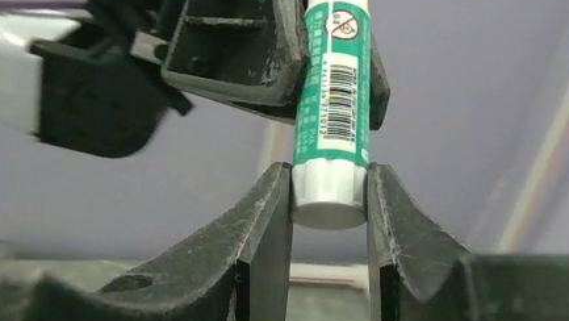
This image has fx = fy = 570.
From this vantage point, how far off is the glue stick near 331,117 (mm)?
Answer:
143
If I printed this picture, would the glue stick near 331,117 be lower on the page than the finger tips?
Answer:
no
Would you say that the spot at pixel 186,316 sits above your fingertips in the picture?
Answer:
no
